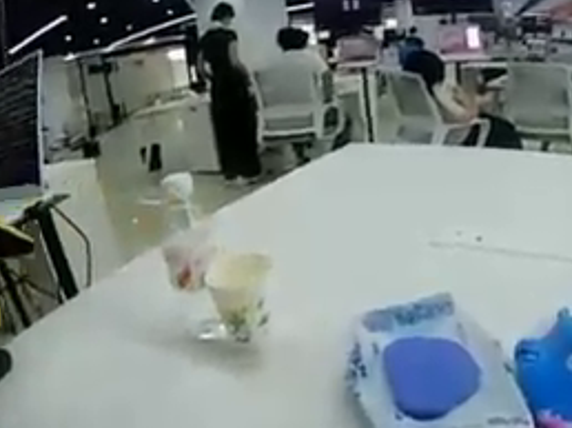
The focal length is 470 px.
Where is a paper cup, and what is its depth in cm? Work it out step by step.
Pixel: (236, 273)
Edges: (239, 253), (239, 340)
Apparent span = 340 - 253 = 87 px
True span ≈ 8.7 cm
Distance from the camera = focal length × true span / apparent span = 470 × 8.7 / 87 = 47.0 cm
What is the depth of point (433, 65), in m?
2.282
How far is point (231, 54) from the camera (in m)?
3.351
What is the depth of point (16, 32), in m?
4.280
